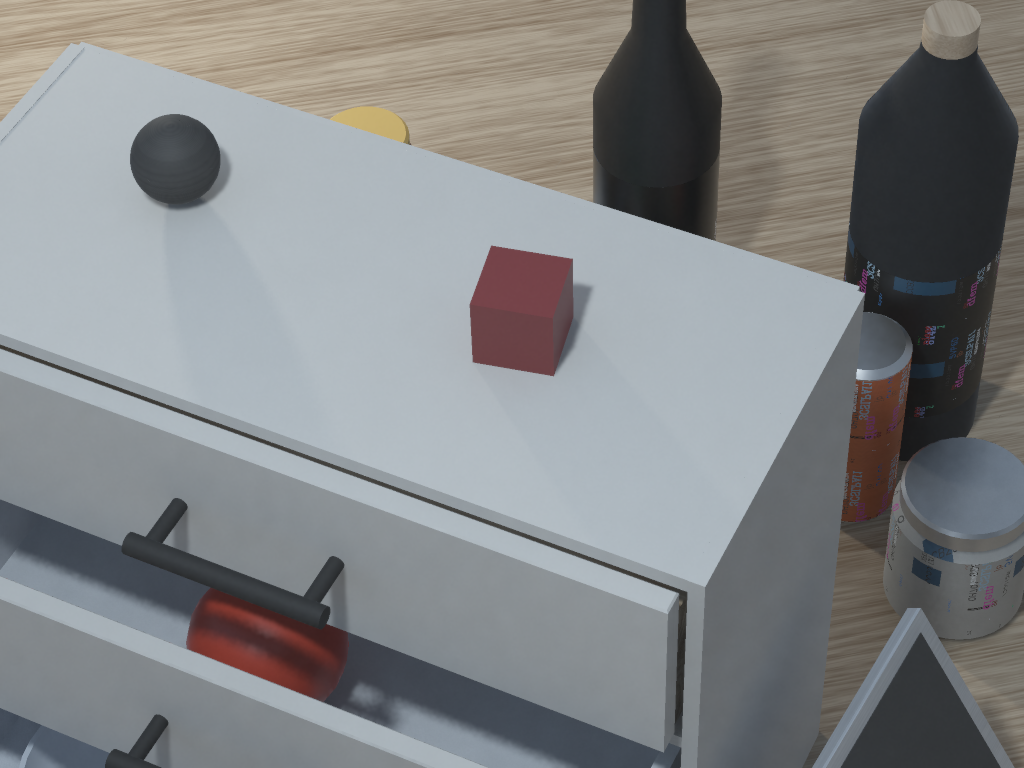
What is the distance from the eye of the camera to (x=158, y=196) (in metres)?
1.251

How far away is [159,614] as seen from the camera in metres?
1.389

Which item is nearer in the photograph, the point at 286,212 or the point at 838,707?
the point at 286,212

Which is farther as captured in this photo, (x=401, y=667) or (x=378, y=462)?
(x=401, y=667)

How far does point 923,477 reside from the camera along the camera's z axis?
58.22 inches

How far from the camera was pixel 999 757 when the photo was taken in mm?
1351

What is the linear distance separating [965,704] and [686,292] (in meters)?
0.275

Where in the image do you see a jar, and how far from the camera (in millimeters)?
[958, 537], 1452 millimeters

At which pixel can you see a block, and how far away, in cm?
(522, 310), 116.4 cm

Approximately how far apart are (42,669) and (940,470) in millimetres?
512

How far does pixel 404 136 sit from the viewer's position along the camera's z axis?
162.5 cm

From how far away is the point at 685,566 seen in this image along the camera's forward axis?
3.655ft

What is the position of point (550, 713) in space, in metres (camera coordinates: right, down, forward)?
(0.019, 0.167, 1.341)

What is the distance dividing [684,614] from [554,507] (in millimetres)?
74

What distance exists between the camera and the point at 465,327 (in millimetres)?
1210

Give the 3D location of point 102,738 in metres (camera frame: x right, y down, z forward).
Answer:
(-0.205, 0.177, 1.325)

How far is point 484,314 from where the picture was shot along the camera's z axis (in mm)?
1170

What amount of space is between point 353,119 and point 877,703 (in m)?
0.550

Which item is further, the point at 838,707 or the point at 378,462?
the point at 838,707
